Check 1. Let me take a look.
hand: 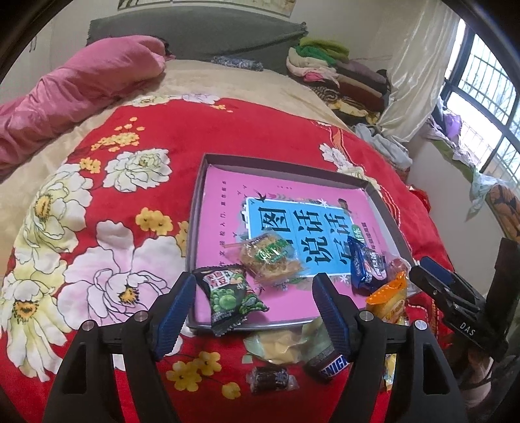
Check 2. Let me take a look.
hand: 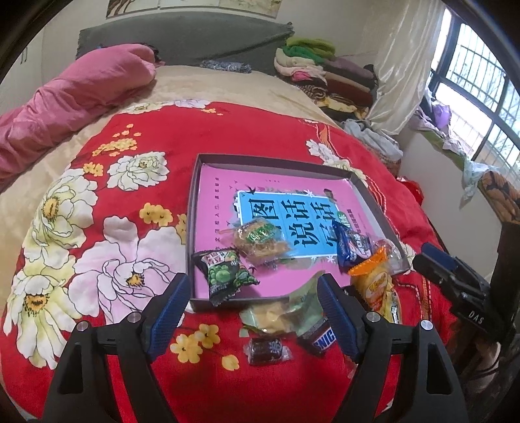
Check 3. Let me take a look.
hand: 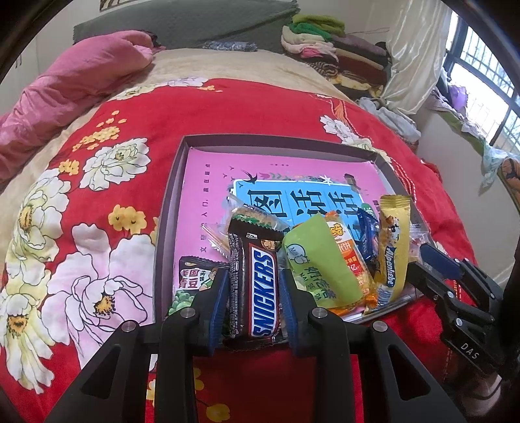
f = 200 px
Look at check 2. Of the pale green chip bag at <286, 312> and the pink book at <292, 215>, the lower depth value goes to the pale green chip bag.
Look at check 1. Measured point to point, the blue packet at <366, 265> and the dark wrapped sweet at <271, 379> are 16 centimetres apart.
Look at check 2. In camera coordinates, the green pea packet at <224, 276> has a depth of 17 centimetres.
